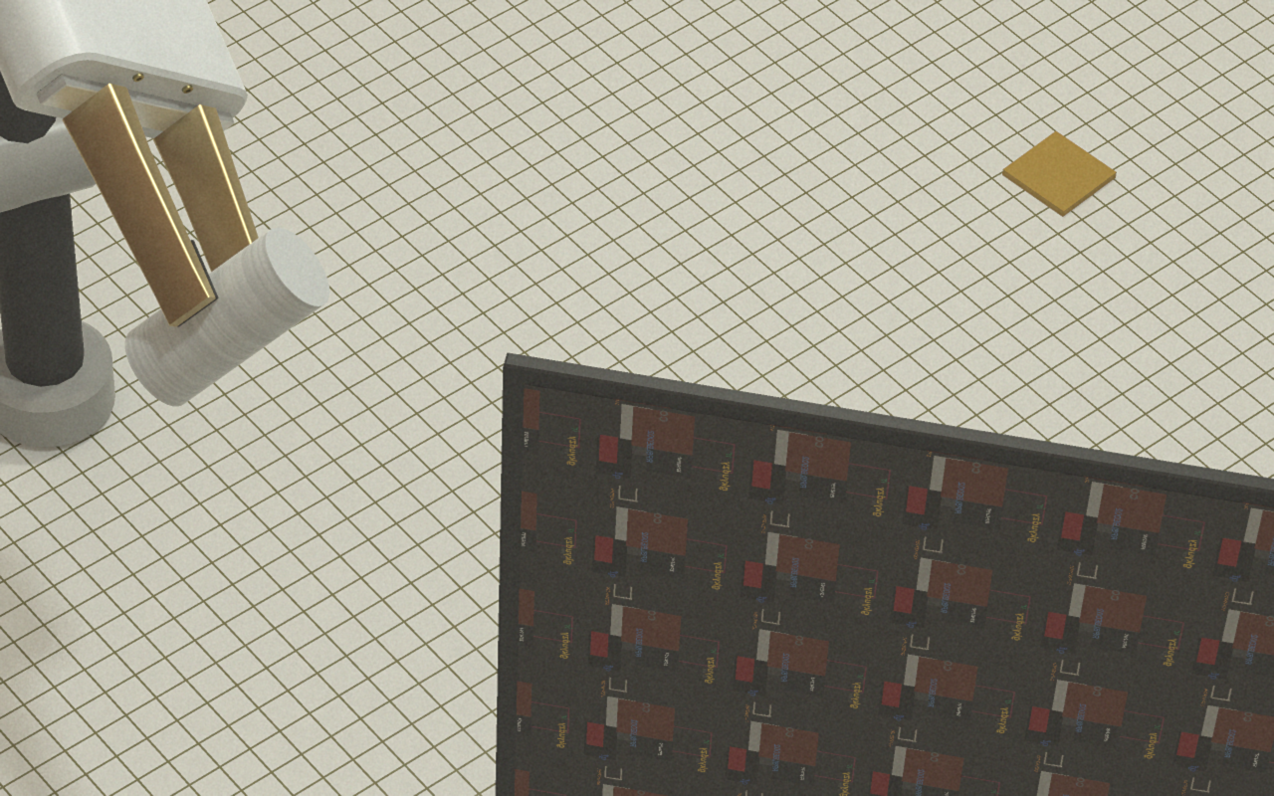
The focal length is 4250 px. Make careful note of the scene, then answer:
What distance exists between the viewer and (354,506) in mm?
2209

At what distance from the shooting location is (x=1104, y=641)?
1766 mm

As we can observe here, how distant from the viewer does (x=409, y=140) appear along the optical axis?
239.1 centimetres

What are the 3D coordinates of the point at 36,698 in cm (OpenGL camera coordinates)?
(-29.9, -15.0, -211.7)

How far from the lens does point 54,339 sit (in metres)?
2.186

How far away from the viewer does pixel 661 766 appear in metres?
1.886

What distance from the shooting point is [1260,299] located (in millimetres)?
2332

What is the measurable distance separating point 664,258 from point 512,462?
1.955 feet

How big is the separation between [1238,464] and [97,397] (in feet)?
1.976

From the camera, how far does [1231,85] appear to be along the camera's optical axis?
2446mm

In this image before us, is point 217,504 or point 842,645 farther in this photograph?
point 217,504

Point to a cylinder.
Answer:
(231, 322)

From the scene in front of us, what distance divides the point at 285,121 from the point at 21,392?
0.896 ft

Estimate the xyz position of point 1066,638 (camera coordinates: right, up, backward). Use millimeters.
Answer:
(179, -100, -1769)

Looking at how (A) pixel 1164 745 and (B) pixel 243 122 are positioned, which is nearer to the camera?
(A) pixel 1164 745

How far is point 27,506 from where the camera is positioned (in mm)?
2201

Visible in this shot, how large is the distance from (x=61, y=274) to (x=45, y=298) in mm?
16

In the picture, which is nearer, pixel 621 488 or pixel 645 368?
pixel 621 488
